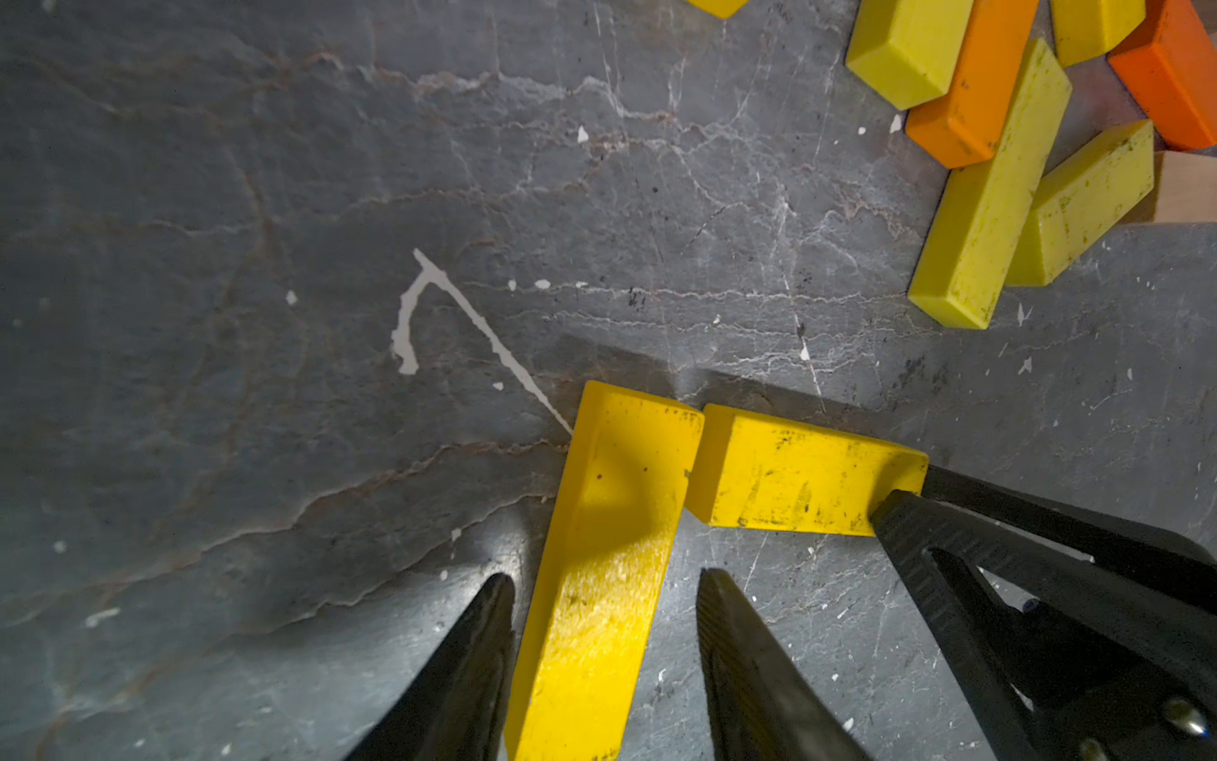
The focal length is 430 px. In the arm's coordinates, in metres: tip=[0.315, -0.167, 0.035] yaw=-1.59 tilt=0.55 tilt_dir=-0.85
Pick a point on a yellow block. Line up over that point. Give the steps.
Yellow block: pixel (613, 501)
Where the gripper would land: (594, 585)
Offset right in the picture ≈ 0.005 m
Offset up in the picture ≈ 0.019 m
Picture right, in the arm's axes = (cos(yaw), sin(yaw)) = (cos(-1.59), sin(-1.59)) = (-0.019, -1.000)
Picture up, in the arm's axes = (-sin(yaw), cos(yaw)) = (1.000, -0.019)
Move = offset right · picture right + offset up · picture up = 0.005 · (-0.019, -1.000) + 0.019 · (1.000, -0.019) = (0.019, -0.005) m
New position = tip + move = (0.315, -0.167) + (0.019, -0.005) = (0.334, -0.172) m
Distance to move = √(0.019² + (-0.005)²) = 0.01965 m
Lined up already (within 0.02 m)? 0.01965 < 0.02, so yes
